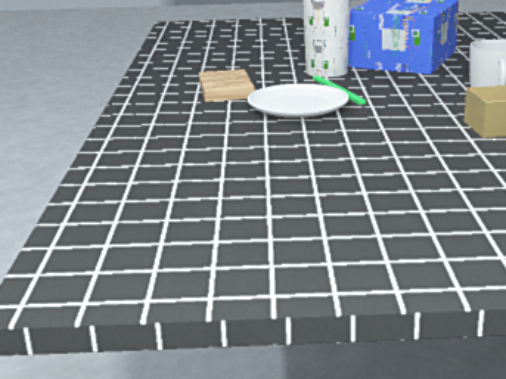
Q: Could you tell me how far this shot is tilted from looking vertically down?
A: about 67 degrees
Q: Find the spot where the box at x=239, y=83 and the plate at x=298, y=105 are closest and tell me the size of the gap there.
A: about 1.3cm
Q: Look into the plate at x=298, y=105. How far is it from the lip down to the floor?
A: about 1.3cm
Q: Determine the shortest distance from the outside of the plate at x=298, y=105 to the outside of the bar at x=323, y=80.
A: about 1.9cm
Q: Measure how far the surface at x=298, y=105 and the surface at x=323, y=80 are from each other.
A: about 14.5cm
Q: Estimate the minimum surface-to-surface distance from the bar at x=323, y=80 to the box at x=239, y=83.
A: about 11.5cm
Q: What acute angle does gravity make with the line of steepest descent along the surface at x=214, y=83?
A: about 89 degrees
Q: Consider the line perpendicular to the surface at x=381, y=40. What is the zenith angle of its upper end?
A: about 90 degrees
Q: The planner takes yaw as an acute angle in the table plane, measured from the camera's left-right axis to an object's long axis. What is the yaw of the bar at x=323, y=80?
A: about 69 degrees
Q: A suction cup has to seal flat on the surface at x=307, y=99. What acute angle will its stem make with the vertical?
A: about 2 degrees
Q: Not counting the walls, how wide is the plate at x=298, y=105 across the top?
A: about 14.7cm
